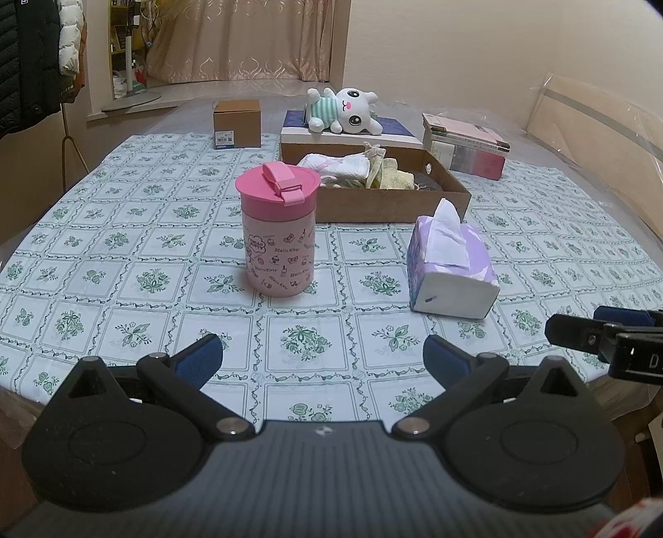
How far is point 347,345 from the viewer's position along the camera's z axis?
322 millimetres

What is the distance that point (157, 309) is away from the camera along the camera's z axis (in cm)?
32.9

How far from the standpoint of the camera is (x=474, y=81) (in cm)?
136.4

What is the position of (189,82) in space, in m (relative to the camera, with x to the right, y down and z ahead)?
(-1.010, -1.352, 1.887)

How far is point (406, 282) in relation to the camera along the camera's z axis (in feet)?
1.318

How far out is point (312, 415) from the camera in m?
0.257

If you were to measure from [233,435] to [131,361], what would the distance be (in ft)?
0.964

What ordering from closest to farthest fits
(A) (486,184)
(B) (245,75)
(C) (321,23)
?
(A) (486,184), (C) (321,23), (B) (245,75)

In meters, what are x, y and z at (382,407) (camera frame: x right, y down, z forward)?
(0.055, 0.137, 0.264)

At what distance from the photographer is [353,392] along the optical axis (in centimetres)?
27.8

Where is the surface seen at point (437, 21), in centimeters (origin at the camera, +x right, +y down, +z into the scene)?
(59.2, -124.3, 115.3)

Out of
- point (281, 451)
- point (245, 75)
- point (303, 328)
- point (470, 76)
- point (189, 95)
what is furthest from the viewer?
point (245, 75)

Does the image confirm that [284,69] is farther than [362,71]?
Yes

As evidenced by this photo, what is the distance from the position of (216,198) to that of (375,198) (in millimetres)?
284

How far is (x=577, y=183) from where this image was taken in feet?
3.008

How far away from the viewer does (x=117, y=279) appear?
35.4cm

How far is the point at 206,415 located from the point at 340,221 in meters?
0.452

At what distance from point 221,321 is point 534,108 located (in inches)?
82.60

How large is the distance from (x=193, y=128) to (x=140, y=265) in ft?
2.174

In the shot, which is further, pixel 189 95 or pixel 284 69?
pixel 284 69

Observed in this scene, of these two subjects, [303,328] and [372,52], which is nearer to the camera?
[303,328]

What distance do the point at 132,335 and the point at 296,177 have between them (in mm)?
258

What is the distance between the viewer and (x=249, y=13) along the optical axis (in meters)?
1.598
